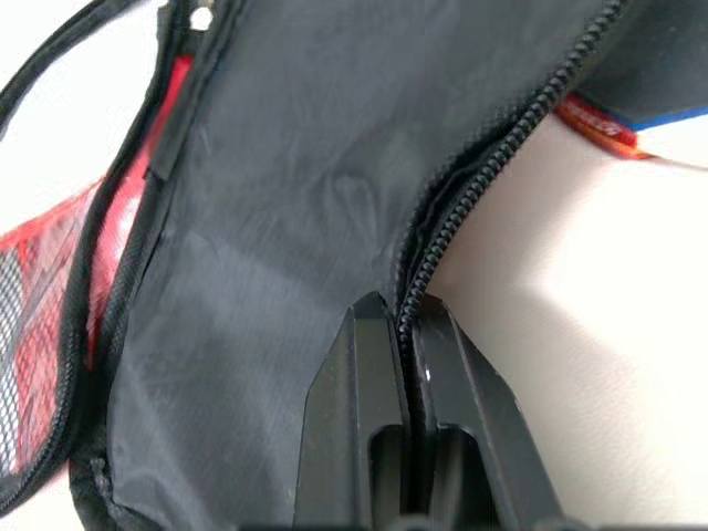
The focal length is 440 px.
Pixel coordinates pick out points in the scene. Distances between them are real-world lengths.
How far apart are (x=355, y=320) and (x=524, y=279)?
0.040m

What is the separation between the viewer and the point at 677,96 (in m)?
0.083

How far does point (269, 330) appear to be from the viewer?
11.0 cm

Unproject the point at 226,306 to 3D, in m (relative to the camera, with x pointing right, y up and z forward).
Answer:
(-0.033, -0.011, 0.119)

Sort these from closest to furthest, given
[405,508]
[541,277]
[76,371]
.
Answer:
[405,508]
[541,277]
[76,371]

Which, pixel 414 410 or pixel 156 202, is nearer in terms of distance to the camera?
pixel 414 410

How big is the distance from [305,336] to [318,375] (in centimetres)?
3.4

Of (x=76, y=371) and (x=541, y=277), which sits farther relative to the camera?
(x=76, y=371)

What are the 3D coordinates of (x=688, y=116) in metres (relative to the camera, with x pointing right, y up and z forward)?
(0.066, 0.029, 0.085)

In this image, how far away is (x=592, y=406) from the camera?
83 mm

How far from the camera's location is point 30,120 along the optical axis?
23.8 centimetres

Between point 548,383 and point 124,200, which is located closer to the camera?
point 548,383

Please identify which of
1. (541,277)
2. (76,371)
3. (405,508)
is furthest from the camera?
(76,371)

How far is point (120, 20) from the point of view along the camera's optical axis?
236 millimetres

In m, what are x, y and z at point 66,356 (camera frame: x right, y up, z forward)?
(-0.090, -0.029, 0.138)

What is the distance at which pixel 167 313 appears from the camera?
0.417 ft

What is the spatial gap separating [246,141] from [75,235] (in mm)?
89

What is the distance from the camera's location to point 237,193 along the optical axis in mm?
131

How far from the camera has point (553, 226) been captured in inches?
3.82

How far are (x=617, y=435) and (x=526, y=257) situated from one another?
0.039m

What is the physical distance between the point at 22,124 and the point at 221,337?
0.708 feet

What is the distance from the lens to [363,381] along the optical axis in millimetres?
66
